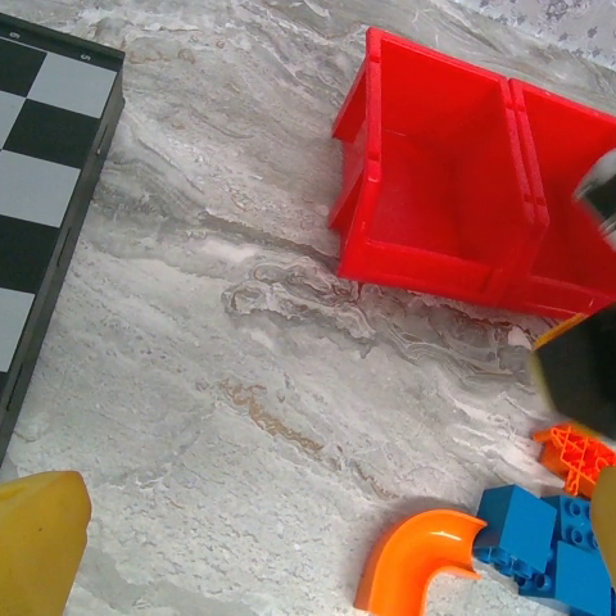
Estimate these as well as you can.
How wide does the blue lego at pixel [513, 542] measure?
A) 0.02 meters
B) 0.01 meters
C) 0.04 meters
C) 0.04 meters
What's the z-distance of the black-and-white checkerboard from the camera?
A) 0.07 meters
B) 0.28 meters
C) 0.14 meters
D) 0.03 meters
B) 0.28 meters
